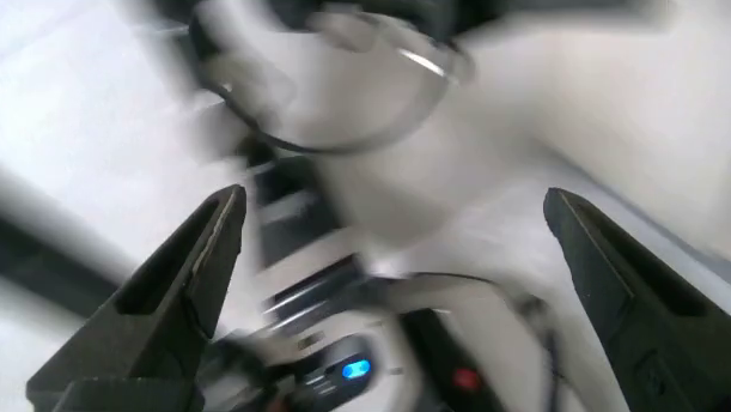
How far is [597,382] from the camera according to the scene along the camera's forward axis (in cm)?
68.2

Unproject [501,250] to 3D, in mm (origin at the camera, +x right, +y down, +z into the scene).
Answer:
(320, 105, 911)

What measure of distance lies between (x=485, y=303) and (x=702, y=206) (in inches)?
15.81

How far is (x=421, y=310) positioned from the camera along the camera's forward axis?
82.0 cm

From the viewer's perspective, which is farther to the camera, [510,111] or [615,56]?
[510,111]

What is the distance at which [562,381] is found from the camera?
70.9cm

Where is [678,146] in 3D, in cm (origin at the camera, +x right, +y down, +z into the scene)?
(50.1, -9.5, 61.7)

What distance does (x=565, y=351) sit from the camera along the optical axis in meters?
0.730

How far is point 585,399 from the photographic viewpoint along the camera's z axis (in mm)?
678

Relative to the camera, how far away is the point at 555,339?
2.454ft

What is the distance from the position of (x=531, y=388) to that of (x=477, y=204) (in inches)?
17.98

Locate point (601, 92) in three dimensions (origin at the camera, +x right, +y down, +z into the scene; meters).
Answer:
(0.424, -0.203, 0.696)

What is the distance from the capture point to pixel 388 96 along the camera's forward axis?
2.596 ft

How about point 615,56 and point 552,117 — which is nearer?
point 615,56

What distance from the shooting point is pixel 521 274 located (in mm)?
859

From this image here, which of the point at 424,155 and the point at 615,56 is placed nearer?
the point at 615,56

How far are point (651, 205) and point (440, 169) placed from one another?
43.1 centimetres

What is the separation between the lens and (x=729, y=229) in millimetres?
617

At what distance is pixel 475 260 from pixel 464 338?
0.227 meters

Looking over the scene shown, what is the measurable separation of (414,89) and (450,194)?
12.63 inches

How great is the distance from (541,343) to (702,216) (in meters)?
0.354
